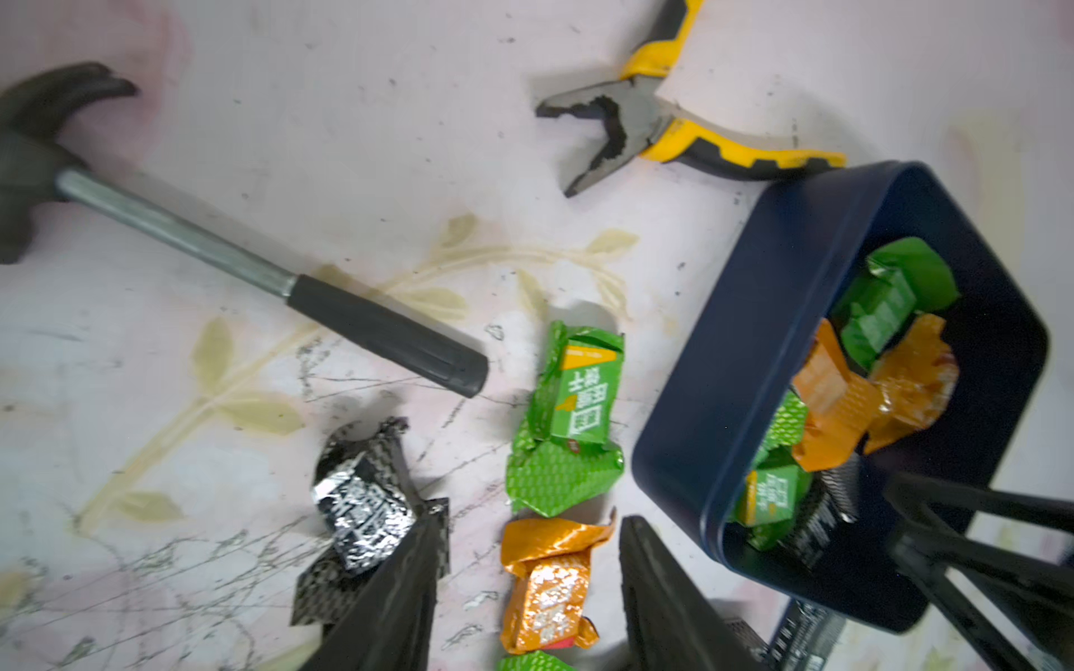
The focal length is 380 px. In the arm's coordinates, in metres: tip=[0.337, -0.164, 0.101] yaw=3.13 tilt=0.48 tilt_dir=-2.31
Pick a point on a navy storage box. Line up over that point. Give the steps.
Navy storage box: pixel (822, 220)
Going straight down, the gripper lands at: (470, 420)
Gap right in the image ≈ 0.153 m
Gap up in the image ≈ 0.085 m
Image right, in the arm's axes = (cos(yaw), sin(yaw)) = (cos(3.13), sin(3.13)) = (-1.000, 0.012)
Image up, in the arm's axes = (-sin(yaw), cos(yaw)) = (-0.012, -1.000)
Move = gap right × image right + gap up × image up = 0.153 × (-1.000, 0.012) + 0.085 × (-0.012, -1.000) = (-0.154, -0.083) m
Goal = tip + move = (0.337, -0.164) + (-0.154, -0.083) = (0.183, -0.247) m
Length of the move = √((-0.154)² + (-0.083)²) = 0.175 m
Lined up before the move (within 0.02 m)? 0.175 ≥ 0.02, so no
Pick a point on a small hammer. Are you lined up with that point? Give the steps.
Small hammer: pixel (430, 355)
Going straight down, the gripper lands at: (470, 420)
Gap right in the image ≈ -0.017 m
Gap up in the image ≈ 0.033 m
Image right, in the arm's axes = (cos(yaw), sin(yaw)) = (cos(3.13), sin(3.13)) = (-1.000, 0.012)
Image up, in the arm's axes = (-sin(yaw), cos(yaw)) = (-0.012, -1.000)
Move = gap right × image right + gap up × image up = -0.017 × (-1.000, 0.012) + 0.033 × (-0.012, -1.000) = (0.017, -0.033) m
Goal = tip + move = (0.337, -0.164) + (0.017, -0.033) = (0.354, -0.197) m
Length of the move = √(0.017² + (-0.033)²) = 0.037 m
Lined up (within 0.02 m)? 0.037 ≥ 0.02, so no
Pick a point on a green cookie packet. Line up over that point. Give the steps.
Green cookie packet: pixel (564, 462)
Going straight down, the gripper lands at: (470, 420)
Gap right in the image ≈ 0.039 m
Gap up in the image ≈ -0.017 m
Image right, in the arm's axes = (cos(yaw), sin(yaw)) = (cos(3.13), sin(3.13)) = (-1.000, 0.012)
Image up, in the arm's axes = (-sin(yaw), cos(yaw)) = (-0.012, -1.000)
Move = gap right × image right + gap up × image up = 0.039 × (-1.000, 0.012) + (-0.017) × (-0.012, -1.000) = (-0.039, 0.017) m
Goal = tip + move = (0.337, -0.164) + (-0.039, 0.017) = (0.298, -0.147) m
Length of the move = √((-0.039)² + 0.017²) = 0.043 m
Lined up before the move (within 0.02 m)? 0.043 ≥ 0.02, so no
